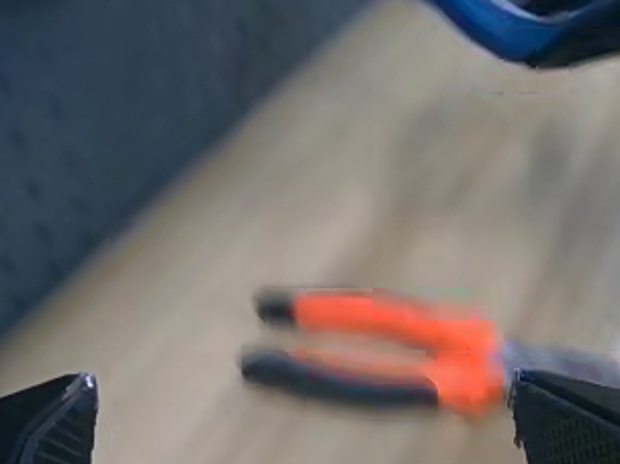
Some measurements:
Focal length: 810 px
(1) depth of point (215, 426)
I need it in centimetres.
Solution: About 30.7 cm
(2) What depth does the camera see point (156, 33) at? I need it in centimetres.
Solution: About 37.2 cm
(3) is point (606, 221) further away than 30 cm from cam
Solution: Yep
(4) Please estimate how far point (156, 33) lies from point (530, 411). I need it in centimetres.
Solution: About 30.6 cm
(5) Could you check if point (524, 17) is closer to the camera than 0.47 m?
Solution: Yep
